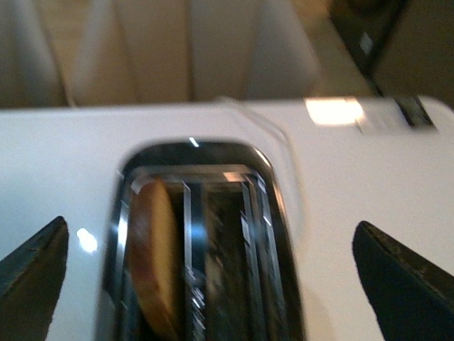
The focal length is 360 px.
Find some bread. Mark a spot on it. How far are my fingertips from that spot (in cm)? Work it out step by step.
Where the fingertips would meet: pixel (209, 232), depth ≈ 10.0 cm
Bread: pixel (154, 240), depth ≈ 25.6 cm
Ahead = object depth − fingertip depth = 25.6 − 10.0 = 15.6 cm
Right of the fingertips ≈ -2.7 cm
Down from the fingertips ≈ 4.0 cm
Distance = √(ahead² + right² + down²) = √(15.6² + (-2.7)² + 4.0²) = 16.3 cm
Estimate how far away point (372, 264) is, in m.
0.091
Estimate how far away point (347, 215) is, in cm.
52.1
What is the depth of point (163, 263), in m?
0.262
